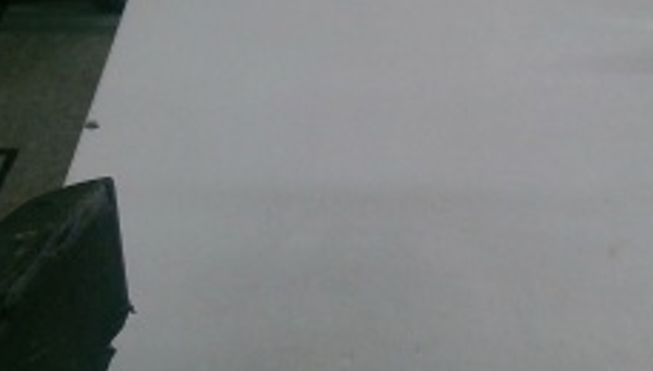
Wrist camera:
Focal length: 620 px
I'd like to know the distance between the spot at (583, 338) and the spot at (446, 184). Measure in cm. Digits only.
5.7
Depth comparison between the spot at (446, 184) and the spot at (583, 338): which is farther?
spot at (446, 184)
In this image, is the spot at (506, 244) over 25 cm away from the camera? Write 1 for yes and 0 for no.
0
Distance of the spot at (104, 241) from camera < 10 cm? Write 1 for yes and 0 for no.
1
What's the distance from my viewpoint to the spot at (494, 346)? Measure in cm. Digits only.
15.0
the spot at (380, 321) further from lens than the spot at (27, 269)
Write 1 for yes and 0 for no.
1
